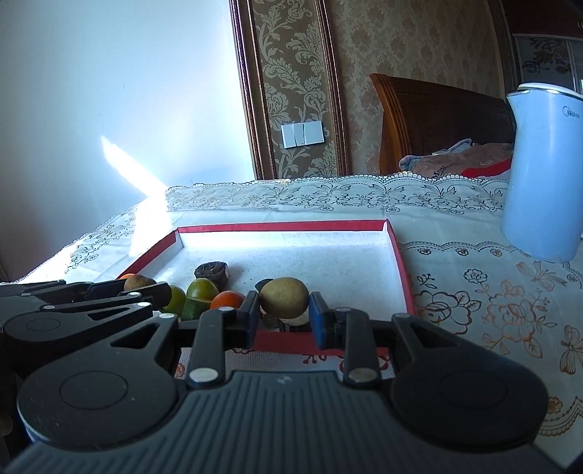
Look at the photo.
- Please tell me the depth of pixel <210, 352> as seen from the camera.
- 2.6in
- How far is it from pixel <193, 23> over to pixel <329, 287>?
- 39.7in
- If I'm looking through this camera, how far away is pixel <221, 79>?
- 33.3in
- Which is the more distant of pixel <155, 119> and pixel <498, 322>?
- Pixel <155, 119>
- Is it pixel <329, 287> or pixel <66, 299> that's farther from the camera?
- Pixel <329, 287>
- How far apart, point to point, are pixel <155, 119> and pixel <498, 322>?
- 40.8in
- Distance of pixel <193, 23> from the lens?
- 29.1in
